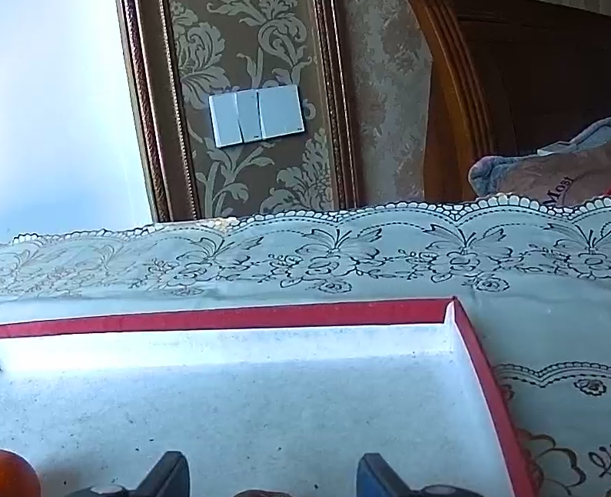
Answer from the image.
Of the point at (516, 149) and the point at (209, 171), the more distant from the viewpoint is the point at (516, 149).
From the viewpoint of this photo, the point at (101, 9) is 82.7 cm away.
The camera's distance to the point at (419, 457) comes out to 24.3 cm.
